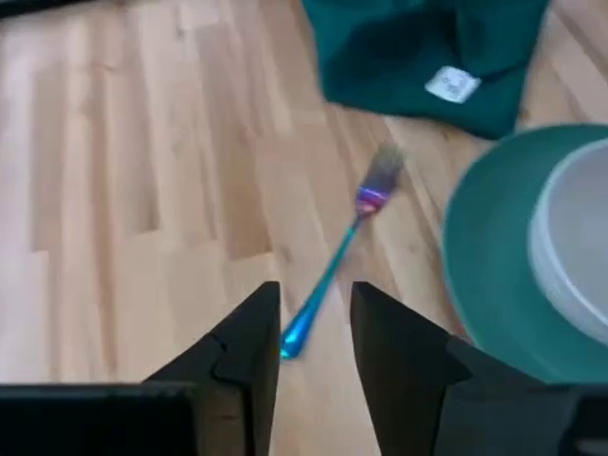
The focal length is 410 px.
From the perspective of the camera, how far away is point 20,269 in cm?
34.1

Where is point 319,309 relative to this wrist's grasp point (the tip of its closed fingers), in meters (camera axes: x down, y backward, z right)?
(0.044, -0.213, 0.007)

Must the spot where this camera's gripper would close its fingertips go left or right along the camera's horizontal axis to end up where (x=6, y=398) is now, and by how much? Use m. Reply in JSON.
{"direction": "left", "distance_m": 0.029}

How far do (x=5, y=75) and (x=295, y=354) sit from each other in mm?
447

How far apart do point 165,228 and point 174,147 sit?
0.291 feet

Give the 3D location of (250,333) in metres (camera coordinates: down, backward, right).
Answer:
(0.019, -0.072, -0.010)

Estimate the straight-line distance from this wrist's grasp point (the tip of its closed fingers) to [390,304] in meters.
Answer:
0.024

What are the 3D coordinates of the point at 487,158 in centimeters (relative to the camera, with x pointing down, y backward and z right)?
(-5.6, -34.1, 14.9)

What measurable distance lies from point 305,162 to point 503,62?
22.8cm

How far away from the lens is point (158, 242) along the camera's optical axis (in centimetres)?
35.0

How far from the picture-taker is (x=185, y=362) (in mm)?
61

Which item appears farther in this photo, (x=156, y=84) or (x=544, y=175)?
(x=156, y=84)

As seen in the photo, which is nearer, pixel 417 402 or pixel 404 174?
pixel 417 402

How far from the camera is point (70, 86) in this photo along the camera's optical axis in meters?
0.435

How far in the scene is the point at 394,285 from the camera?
0.331m

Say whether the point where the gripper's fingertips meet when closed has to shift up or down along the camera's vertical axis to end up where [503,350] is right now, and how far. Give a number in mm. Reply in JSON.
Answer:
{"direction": "down", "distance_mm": 66}

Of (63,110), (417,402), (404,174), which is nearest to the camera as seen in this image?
(417,402)

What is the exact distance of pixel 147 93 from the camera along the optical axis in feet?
1.403

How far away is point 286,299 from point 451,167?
191mm

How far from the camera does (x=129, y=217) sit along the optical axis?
1.184 ft

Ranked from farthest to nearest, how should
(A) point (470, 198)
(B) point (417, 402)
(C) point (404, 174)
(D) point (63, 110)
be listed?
(D) point (63, 110), (C) point (404, 174), (A) point (470, 198), (B) point (417, 402)

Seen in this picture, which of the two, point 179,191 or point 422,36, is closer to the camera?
point 179,191

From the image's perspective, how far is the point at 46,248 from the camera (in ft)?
1.144

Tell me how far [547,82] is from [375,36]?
179mm

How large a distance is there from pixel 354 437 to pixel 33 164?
0.381 m

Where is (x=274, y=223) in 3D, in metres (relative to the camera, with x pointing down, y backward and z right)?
(-0.004, -0.356, -0.026)

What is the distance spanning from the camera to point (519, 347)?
302 millimetres
